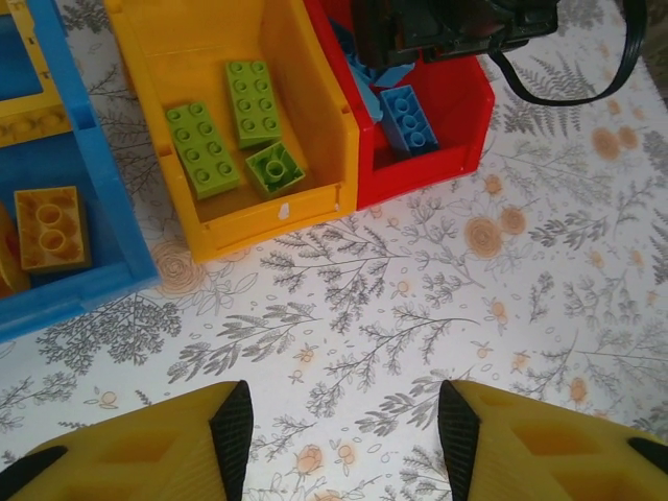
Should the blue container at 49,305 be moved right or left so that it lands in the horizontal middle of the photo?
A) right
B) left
A
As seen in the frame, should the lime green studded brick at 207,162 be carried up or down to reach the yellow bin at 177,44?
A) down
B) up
B
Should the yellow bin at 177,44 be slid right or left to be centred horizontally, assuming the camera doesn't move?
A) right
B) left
A
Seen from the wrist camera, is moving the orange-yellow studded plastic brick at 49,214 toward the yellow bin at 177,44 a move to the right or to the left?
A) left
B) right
B
